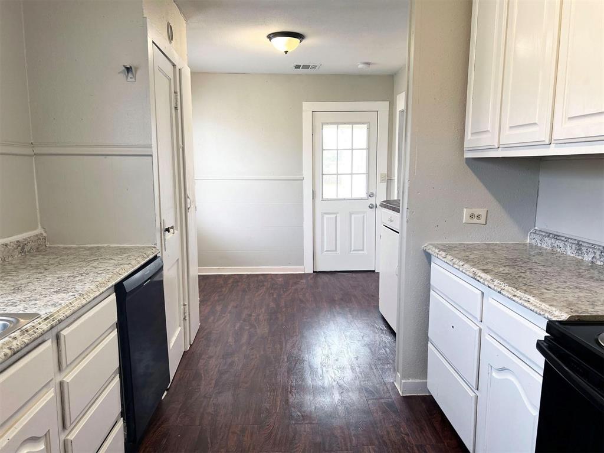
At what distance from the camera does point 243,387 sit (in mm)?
2426

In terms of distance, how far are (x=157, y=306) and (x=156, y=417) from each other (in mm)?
593

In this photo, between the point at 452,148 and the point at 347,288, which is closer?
the point at 452,148

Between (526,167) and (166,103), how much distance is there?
6.74 ft

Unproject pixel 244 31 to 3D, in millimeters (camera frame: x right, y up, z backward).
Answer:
(-455, 1544, -3219)

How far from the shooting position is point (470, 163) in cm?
218

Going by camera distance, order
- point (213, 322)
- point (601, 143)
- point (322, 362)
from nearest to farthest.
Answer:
1. point (601, 143)
2. point (322, 362)
3. point (213, 322)

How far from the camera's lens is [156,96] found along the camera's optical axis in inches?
84.8

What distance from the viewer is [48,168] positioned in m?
2.06

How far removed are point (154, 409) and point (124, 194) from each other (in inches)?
43.6

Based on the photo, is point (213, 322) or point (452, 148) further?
point (213, 322)

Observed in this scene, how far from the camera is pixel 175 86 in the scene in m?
2.59

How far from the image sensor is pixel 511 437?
4.59 ft

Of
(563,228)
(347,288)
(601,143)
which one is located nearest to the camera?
(601,143)

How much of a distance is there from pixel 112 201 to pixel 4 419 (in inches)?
52.4

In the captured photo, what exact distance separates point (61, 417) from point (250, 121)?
3.96 m

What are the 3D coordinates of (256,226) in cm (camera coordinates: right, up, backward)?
(-54, 0, -491)

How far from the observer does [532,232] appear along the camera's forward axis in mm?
2188

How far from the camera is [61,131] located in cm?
204

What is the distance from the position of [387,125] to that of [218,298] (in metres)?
2.77

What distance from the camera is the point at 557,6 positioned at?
1430 mm

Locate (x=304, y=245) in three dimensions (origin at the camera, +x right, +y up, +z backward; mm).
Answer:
(32, -238, -4977)
